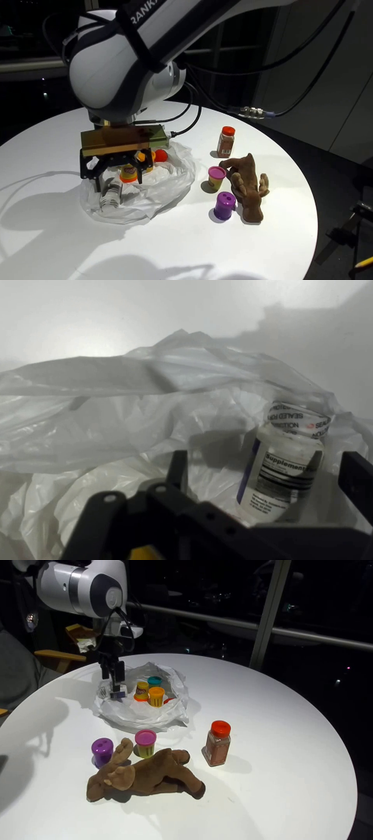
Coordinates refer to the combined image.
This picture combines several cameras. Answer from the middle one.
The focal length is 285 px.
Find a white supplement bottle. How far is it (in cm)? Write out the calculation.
Position in the image: (279, 466)
Edge pixels: (251, 456), (314, 477)
Size in pixels = √((314 - 251)² + (477 - 456)²) = 66 px
True size ≈ 4.2 cm
Depth = focal length · true size / size in pixels = 285 · 4.2 / 66 = 18.1 cm
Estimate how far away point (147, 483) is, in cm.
22.1
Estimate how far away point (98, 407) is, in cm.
18.2
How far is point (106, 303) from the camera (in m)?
0.200
